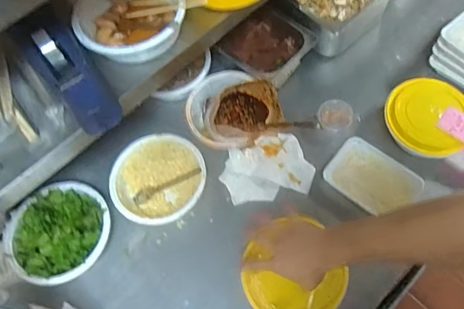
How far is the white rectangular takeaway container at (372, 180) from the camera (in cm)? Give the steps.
Edges: (338, 150), (416, 202)
True span ≈ 17.6 cm
Apparent span = √((416 − 338)² + (202 − 150)²) = 94 px
Focal length ≈ 420 px
Distance = focal length × true span / apparent span = 420 × 17.6 / 94 = 78.6 cm
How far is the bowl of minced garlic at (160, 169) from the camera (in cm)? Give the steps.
Edges: (108, 180), (206, 180)
True span ≈ 18.3 cm
Apparent span = 206 − 108 = 98 px
Distance = focal length × true span / apparent span = 420 × 18.3 / 98 = 78.4 cm
